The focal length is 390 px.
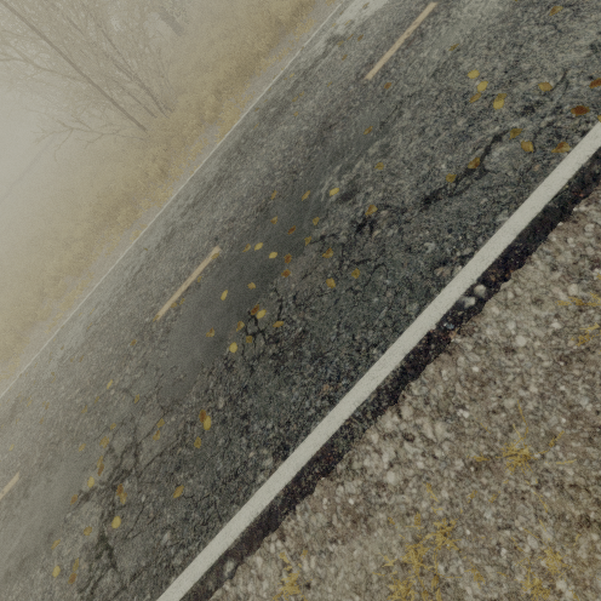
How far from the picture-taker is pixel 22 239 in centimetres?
1793

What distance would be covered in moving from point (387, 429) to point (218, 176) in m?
6.15

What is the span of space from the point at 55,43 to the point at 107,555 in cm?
1261

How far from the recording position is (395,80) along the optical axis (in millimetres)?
5220

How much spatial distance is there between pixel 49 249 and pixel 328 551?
14822 mm

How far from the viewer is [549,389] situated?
267cm

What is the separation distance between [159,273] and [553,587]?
675 cm

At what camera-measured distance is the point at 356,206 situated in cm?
456

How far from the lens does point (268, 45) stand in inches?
403

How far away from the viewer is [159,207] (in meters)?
9.81

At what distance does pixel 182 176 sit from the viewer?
9.87 m

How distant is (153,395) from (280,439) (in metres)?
2.40

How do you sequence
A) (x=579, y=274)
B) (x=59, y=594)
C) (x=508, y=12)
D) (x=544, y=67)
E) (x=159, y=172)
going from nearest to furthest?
(x=579, y=274), (x=544, y=67), (x=508, y=12), (x=59, y=594), (x=159, y=172)

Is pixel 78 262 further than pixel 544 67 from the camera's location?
Yes

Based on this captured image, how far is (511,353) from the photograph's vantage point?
2932mm

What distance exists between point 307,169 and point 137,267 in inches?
173

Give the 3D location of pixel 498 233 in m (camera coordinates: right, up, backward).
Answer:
(1.76, 0.60, -3.29)

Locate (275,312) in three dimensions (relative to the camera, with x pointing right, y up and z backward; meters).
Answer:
(-0.28, -0.12, -4.64)

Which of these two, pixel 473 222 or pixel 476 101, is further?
pixel 476 101

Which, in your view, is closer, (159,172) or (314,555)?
(314,555)

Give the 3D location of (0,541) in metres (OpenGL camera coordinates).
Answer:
(-4.36, -3.50, -6.24)

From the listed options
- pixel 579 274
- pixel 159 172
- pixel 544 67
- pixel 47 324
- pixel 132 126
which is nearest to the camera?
pixel 579 274

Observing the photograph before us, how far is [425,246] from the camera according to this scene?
3698mm
